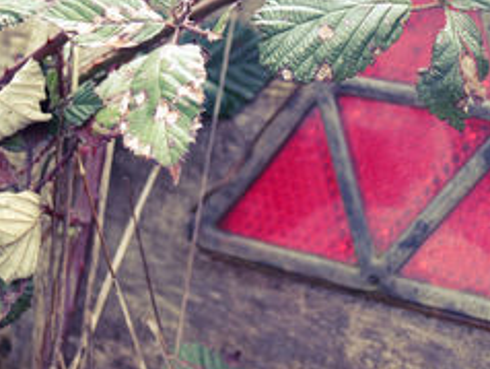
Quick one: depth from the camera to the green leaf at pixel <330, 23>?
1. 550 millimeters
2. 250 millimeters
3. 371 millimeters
2
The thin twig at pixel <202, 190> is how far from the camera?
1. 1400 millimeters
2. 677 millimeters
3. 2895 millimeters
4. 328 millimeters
4
